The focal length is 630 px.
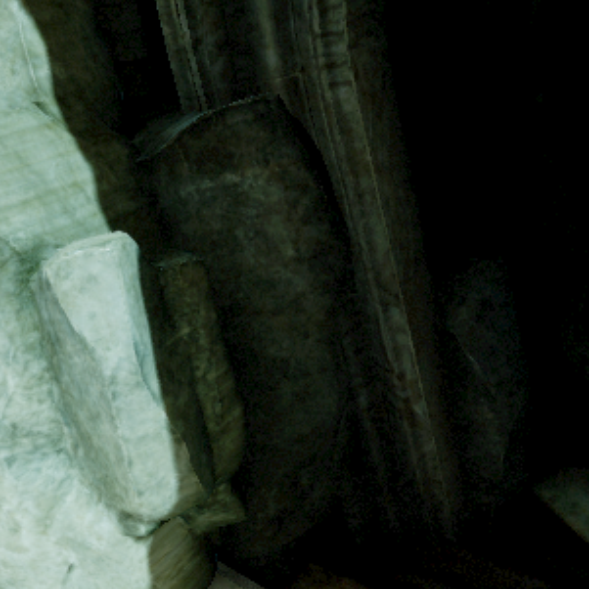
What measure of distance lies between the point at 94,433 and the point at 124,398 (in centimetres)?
42

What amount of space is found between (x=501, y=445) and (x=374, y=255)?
184 cm

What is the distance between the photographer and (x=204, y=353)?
4.02m

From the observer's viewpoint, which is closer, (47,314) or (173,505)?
(47,314)

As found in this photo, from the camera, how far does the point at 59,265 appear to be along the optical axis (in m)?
3.32

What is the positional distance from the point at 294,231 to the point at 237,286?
1.76 ft

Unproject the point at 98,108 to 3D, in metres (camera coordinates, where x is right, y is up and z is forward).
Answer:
(-1.25, 1.15, 4.10)

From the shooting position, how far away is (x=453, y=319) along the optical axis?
4.70m

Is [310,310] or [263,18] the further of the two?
[310,310]

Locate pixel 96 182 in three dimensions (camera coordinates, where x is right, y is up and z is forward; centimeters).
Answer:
(-120, 65, 385)

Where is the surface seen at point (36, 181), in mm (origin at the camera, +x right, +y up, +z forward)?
(-1460, 621, 3575)

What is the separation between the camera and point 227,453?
426 cm

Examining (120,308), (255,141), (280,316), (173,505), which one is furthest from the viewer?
(280,316)

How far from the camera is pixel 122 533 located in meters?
4.13

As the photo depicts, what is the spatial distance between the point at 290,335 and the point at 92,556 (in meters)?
2.12

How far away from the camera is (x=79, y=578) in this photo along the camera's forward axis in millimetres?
4300

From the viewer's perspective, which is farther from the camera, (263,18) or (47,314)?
(263,18)

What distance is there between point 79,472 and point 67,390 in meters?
0.72

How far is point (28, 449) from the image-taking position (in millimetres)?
3874

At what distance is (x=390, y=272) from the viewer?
4524mm

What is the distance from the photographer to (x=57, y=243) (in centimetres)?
359

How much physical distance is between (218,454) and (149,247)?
1.47 m

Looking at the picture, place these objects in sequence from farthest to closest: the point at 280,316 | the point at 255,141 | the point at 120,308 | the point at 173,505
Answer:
the point at 280,316
the point at 255,141
the point at 173,505
the point at 120,308
